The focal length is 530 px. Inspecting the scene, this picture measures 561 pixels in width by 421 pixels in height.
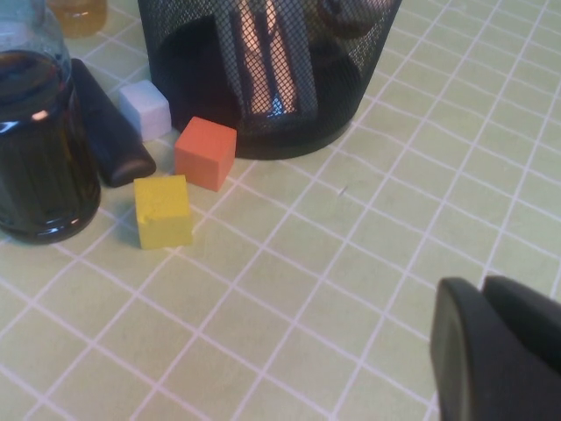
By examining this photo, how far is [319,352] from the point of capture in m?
0.343

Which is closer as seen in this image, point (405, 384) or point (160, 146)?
point (405, 384)

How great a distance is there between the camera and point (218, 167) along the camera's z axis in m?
0.390

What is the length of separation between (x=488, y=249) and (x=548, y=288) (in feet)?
0.162

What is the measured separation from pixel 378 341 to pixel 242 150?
18.3 cm

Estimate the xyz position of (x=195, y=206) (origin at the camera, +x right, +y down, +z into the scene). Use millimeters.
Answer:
(-63, -12, 403)

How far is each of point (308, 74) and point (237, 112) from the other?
0.198 ft

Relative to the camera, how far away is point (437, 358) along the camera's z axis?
121 mm

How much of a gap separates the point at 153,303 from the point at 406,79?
337mm

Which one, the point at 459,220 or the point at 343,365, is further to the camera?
the point at 459,220

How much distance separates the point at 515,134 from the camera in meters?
0.496

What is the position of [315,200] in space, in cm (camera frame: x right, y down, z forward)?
(2.9, -1.7, 42.1)

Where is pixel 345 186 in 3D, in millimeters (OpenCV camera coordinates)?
(55, -29, 434)

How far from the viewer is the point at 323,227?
1.329ft

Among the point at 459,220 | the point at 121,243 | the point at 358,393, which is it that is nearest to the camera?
the point at 358,393

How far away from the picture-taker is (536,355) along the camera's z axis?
8.5 cm

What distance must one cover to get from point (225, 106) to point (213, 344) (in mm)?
177

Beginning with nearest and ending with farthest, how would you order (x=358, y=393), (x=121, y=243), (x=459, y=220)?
(x=358, y=393), (x=121, y=243), (x=459, y=220)

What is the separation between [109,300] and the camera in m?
0.347

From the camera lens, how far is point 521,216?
436 mm

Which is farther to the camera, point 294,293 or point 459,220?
point 459,220

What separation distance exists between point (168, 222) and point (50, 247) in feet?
0.280

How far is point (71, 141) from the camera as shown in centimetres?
32.4
